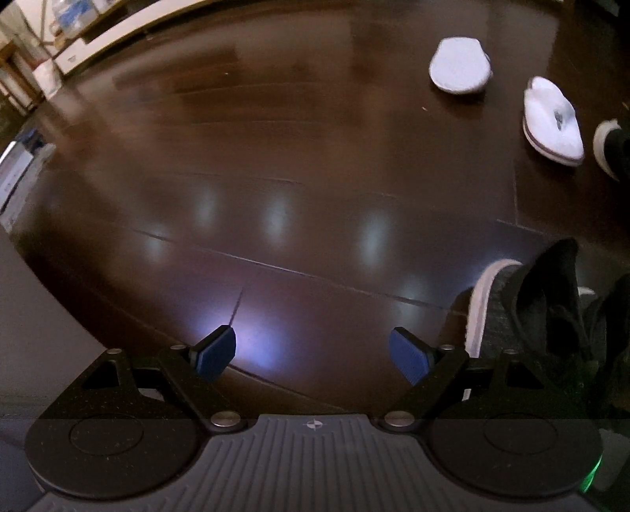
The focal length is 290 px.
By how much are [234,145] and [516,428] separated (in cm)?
46.3

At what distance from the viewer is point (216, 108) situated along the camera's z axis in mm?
469

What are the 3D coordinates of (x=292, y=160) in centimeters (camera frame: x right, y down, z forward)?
(-3.2, -14.3, 37.9)

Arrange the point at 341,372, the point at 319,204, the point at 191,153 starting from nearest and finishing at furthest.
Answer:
the point at 341,372 → the point at 319,204 → the point at 191,153

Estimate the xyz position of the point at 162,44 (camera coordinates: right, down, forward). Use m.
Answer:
(-0.581, -0.840, 0.760)

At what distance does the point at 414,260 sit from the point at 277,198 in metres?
0.18

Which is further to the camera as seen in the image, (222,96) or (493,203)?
(222,96)

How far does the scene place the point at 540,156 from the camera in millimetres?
320

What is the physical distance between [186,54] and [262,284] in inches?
31.34

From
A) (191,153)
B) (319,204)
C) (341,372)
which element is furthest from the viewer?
(191,153)

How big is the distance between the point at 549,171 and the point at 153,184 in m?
0.61

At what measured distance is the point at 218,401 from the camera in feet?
0.23

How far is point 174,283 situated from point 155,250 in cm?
7.0

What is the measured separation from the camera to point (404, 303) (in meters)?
0.28

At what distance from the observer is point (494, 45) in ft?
1.47

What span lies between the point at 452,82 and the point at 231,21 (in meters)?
0.79

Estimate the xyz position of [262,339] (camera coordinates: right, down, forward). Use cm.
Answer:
(-5.6, 7.5, 29.6)

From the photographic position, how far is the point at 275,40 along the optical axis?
553 millimetres

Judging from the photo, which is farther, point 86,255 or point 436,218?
point 86,255

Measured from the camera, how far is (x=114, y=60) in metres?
0.89

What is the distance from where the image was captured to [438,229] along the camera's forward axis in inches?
12.11

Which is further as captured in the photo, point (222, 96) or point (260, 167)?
point (222, 96)

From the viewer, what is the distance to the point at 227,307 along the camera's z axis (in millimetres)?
316
